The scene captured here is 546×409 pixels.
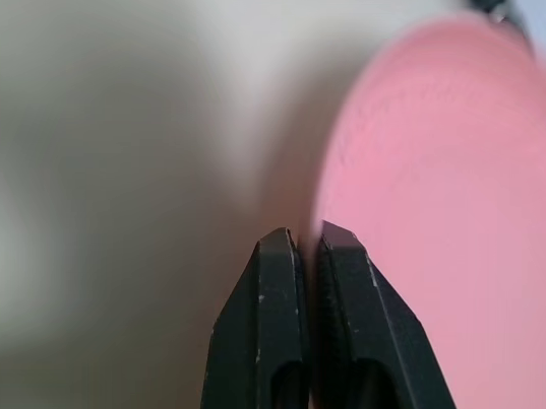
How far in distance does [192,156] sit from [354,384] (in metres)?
0.073

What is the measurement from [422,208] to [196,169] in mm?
82

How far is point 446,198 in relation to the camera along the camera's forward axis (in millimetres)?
156

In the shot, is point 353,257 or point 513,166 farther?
point 513,166

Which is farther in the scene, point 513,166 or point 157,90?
point 513,166

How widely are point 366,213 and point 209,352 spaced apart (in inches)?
3.01

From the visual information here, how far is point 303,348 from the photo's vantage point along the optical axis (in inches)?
2.41

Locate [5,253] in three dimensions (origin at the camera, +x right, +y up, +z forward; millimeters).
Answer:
(-55, -10, 79)

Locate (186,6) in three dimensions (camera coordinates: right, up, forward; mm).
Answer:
(-26, 59, 120)

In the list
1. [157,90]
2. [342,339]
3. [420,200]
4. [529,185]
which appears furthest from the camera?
[529,185]

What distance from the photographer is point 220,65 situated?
4.88 inches

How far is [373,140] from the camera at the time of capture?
0.439 feet

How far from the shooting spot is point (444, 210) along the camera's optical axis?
15.4 cm

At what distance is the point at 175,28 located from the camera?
4.55 inches

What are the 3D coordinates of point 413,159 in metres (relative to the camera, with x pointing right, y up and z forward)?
(0.050, 0.016, 0.147)

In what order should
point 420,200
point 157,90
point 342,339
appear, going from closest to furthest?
point 342,339
point 157,90
point 420,200

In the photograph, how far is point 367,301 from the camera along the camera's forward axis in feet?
0.221

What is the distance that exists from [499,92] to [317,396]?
15.4cm

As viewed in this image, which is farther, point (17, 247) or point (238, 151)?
point (238, 151)

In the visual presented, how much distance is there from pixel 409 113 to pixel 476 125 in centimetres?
4.3

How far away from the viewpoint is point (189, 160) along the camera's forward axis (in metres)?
0.110

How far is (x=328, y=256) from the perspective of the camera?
0.075 metres

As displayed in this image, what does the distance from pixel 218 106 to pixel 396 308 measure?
0.260 feet
